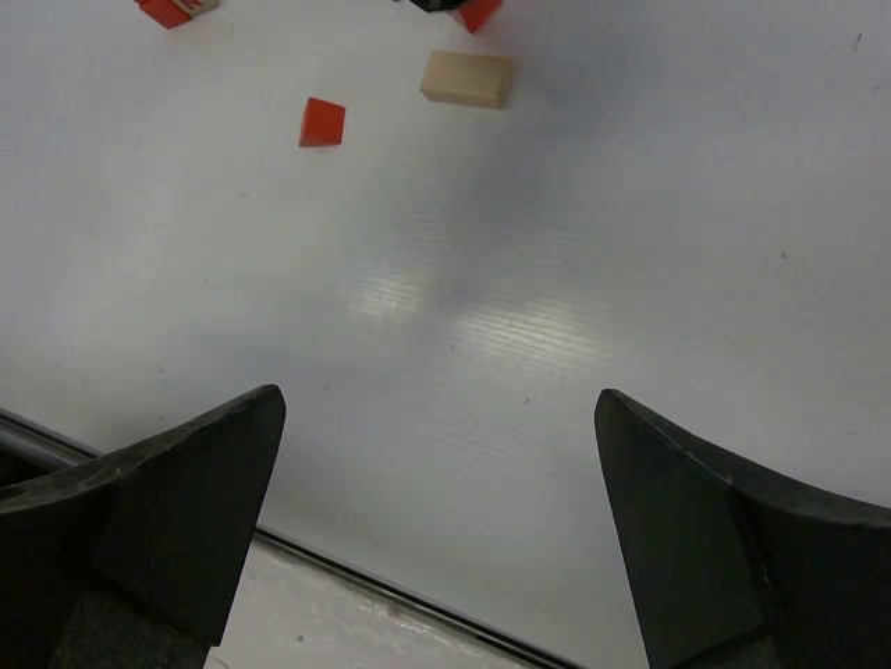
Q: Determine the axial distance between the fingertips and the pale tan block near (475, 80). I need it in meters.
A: I'd say 0.272 m.
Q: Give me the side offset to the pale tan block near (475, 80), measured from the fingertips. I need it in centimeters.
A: Roughly 1.5 cm to the right.
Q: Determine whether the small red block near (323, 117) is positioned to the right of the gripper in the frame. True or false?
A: false
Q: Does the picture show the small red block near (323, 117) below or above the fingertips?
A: In the picture, the small red block near (323, 117) is above the fingertips.
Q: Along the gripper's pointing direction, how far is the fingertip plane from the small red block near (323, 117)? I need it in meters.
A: 0.300 m in the pointing direction.
